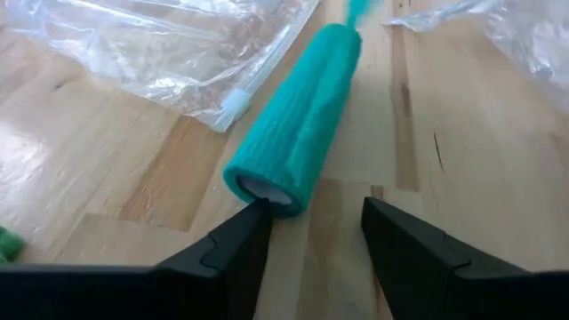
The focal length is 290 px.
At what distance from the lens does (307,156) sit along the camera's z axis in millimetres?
107

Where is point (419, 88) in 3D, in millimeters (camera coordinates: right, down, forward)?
(76, -42, 164)

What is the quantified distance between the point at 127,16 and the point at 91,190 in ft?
0.53

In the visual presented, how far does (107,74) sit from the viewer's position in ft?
0.57

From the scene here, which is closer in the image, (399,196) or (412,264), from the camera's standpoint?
(412,264)

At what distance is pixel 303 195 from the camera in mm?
103

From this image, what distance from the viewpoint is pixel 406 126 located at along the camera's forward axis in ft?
0.47

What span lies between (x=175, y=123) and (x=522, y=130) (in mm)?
175

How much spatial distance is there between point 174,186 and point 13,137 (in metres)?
0.09

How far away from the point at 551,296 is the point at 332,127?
9.2 centimetres

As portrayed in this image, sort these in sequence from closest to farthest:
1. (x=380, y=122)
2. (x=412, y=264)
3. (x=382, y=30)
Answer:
(x=412, y=264), (x=380, y=122), (x=382, y=30)

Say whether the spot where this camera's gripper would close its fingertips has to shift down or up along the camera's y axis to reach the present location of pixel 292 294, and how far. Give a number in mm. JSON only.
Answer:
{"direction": "down", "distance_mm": 25}

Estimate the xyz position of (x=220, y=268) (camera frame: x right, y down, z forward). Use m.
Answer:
(-0.013, 0.021, 0.057)

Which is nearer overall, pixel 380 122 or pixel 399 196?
pixel 399 196

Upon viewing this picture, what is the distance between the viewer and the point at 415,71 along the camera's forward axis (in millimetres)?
174

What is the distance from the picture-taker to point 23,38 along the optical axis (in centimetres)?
20.0

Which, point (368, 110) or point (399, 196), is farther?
point (368, 110)

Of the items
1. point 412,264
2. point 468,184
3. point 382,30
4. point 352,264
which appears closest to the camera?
point 412,264

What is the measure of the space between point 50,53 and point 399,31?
238 mm

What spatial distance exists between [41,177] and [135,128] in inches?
1.75

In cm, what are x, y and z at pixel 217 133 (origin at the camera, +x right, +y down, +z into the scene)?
(-3.4, -1.4, 14.2)

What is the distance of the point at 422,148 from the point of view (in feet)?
0.45

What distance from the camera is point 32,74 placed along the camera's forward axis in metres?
0.17

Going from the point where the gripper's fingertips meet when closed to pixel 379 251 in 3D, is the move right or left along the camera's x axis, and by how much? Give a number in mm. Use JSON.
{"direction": "right", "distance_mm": 19}

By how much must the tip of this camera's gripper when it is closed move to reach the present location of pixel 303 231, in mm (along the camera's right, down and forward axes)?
(-4, 7, 1)

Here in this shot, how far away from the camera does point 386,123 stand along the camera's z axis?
147 mm

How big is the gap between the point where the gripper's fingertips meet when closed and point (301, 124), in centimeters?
3.4
